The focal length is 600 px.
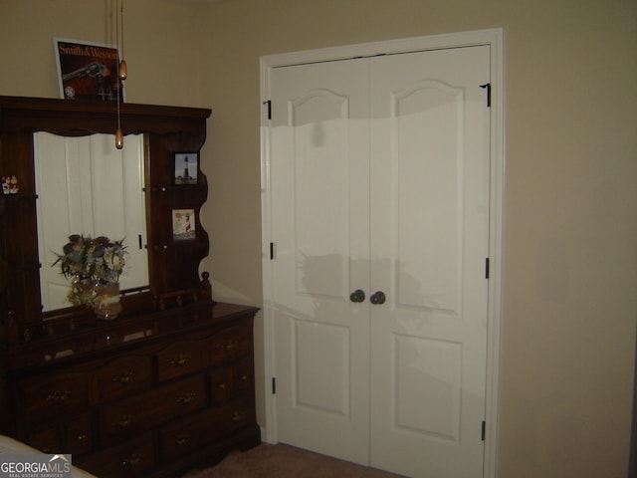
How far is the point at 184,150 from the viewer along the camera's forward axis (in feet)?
10.8

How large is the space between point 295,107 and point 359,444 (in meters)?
1.81

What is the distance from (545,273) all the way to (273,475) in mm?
1676

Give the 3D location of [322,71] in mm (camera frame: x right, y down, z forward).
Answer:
(23, -862, 3059)

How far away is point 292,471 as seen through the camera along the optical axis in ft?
10.1

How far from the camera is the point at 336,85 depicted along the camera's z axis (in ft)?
9.93

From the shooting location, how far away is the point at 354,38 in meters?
2.96

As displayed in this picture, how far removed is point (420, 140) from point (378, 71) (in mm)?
410

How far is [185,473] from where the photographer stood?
9.74 feet

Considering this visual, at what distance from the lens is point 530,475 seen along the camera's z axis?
270cm

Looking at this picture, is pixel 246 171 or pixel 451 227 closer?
pixel 451 227

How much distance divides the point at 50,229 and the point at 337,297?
4.70 ft

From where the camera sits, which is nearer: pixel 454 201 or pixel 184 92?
pixel 454 201

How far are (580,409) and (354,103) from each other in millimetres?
1756

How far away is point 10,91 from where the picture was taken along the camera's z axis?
264 centimetres

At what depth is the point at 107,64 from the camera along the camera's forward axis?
117 inches

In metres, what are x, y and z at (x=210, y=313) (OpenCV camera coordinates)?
(-0.58, 0.40, 3.20)

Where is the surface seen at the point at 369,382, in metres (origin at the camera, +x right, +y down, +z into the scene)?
(0.27, 0.74, 3.08)

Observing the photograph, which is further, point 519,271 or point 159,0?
point 159,0

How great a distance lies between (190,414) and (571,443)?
1.78 metres

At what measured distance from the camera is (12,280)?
8.48 feet
